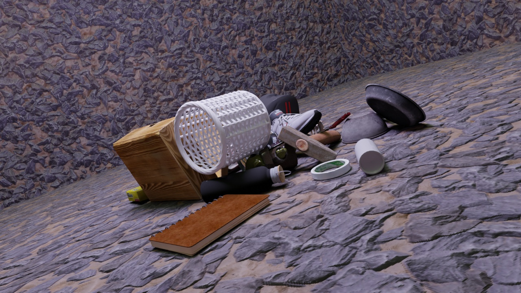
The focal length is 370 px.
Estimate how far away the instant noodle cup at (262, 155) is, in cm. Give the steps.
Edges: (241, 169), (277, 134)
True size parallel to the image plane ~ 16.0 cm
Size in pixels = sqrt((277 - 241)**2 + (169 - 134)**2) = 50 px
Depth = focal length * true size / size in pixels = 370 * 16.0 / 50 = 118.4 cm
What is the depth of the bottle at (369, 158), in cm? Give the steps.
Edges: (358, 140), (378, 172)
True size parallel to the image plane ~ 8.8 cm
Size in pixels = sqrt((378 - 358)**2 + (172 - 140)**2) = 38 px
Depth = focal length * true size / size in pixels = 370 * 8.8 / 38 = 85.7 cm
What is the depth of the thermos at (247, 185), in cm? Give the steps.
Edges: (201, 195), (284, 174)
True size parallel to the image plane ~ 21.4 cm
Size in pixels = sqrt((284 - 201)**2 + (195 - 174)**2) = 86 px
Depth = focal length * true size / size in pixels = 370 * 21.4 / 86 = 92.1 cm
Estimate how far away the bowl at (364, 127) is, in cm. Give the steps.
Edges: (341, 135), (386, 123)
True size parallel to the image plane ~ 14.3 cm
Size in pixels = sqrt((386 - 341)**2 + (135 - 123)**2) = 47 px
Depth = focal length * true size / size in pixels = 370 * 14.3 / 47 = 112.6 cm
